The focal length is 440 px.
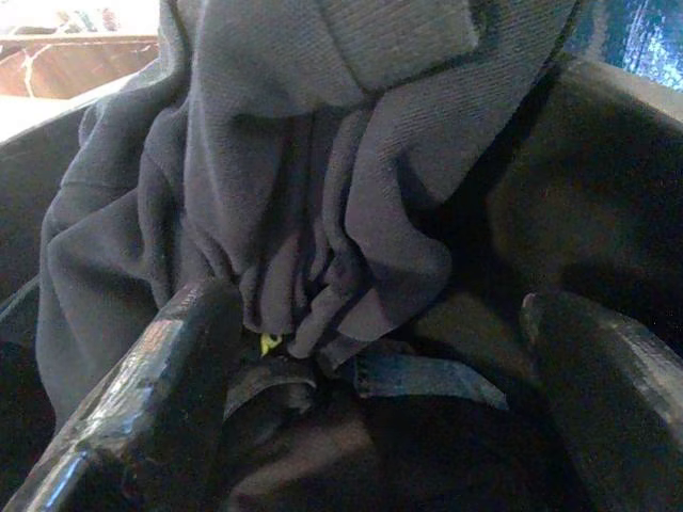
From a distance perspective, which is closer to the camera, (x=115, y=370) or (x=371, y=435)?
(x=115, y=370)

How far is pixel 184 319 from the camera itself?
0.076 m

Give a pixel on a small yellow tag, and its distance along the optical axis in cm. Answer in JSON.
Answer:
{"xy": [267, 342], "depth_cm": 19.2}

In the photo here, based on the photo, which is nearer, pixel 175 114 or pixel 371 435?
pixel 175 114

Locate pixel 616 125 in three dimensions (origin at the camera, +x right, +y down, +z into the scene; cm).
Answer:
(6.5, -3.1, 10.4)

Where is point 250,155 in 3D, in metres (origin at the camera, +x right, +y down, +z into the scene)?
(-0.024, -0.025, 0.109)

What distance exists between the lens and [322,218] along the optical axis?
13.4 centimetres

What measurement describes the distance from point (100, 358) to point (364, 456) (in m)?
0.119

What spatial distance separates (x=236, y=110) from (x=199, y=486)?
74 mm

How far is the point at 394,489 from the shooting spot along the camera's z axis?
0.616ft

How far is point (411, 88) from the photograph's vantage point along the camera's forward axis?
0.090 m

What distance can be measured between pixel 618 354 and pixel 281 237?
0.314ft

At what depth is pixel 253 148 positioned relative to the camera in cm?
10.8

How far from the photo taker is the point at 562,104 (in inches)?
4.42

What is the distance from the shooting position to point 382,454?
200 millimetres

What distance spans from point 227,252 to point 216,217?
1.3cm

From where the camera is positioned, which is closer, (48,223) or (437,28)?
(437,28)

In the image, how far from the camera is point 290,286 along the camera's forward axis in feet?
0.493
